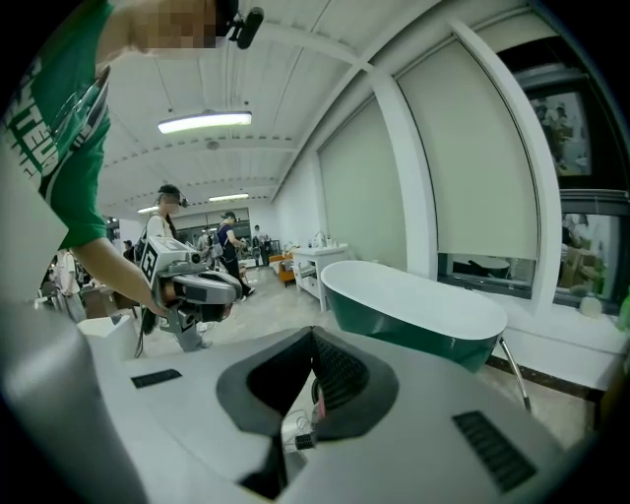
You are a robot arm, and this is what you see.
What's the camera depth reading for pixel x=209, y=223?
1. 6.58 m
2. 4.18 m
2

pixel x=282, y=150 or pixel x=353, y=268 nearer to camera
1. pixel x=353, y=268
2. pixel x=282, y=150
1

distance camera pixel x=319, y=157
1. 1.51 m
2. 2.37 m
2

